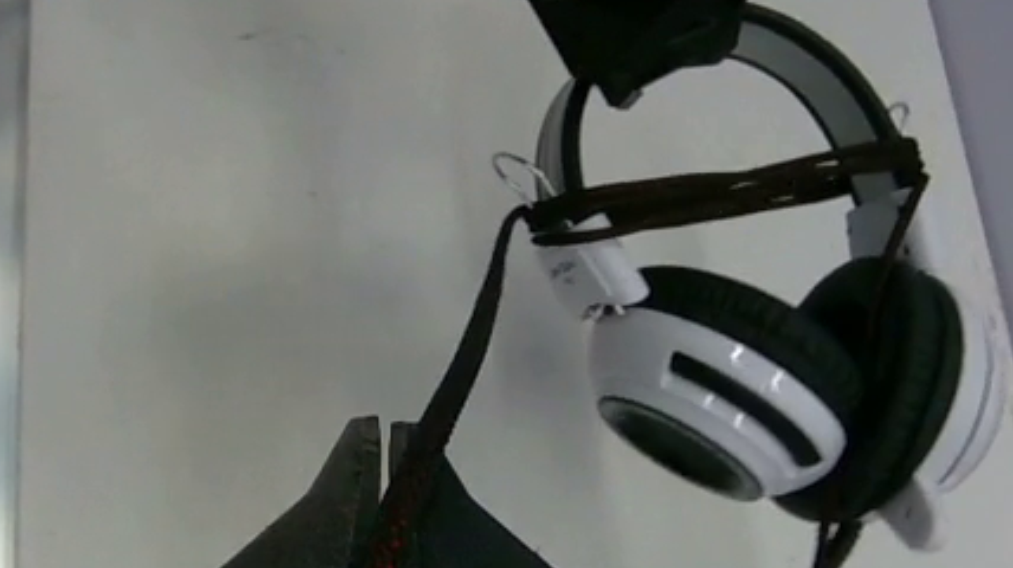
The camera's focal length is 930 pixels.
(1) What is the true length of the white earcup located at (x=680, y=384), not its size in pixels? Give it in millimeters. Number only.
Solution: 93
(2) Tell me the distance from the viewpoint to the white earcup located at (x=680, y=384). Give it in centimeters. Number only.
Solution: 32.6
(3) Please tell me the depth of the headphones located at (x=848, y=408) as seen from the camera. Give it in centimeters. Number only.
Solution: 32.2
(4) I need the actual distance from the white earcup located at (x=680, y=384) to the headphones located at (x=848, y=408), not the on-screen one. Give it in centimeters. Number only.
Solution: 5.8
